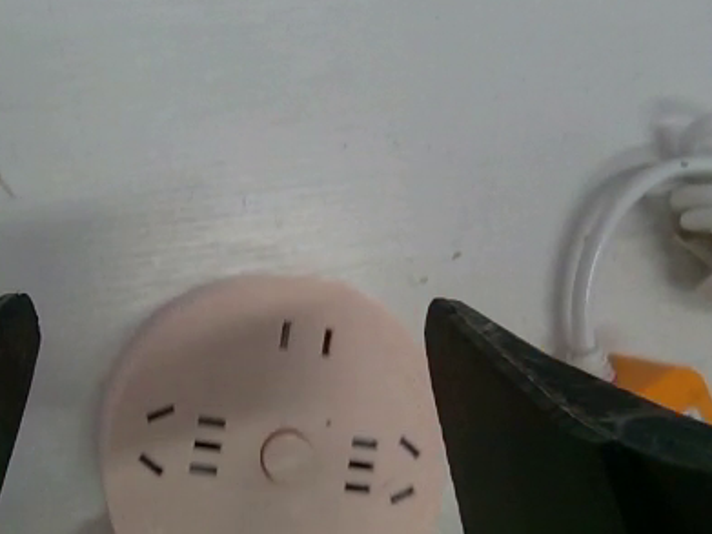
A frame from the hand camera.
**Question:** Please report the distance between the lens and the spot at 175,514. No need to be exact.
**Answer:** 19 cm

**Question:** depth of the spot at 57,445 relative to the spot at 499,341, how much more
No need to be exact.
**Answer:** 8 cm

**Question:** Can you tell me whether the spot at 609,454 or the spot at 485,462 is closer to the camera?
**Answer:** the spot at 609,454

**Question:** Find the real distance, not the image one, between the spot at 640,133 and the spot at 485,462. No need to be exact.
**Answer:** 20 cm

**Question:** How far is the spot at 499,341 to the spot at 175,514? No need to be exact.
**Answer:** 11 cm

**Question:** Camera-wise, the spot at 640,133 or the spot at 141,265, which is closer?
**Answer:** the spot at 141,265

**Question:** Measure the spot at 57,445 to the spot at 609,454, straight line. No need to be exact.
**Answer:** 17 cm

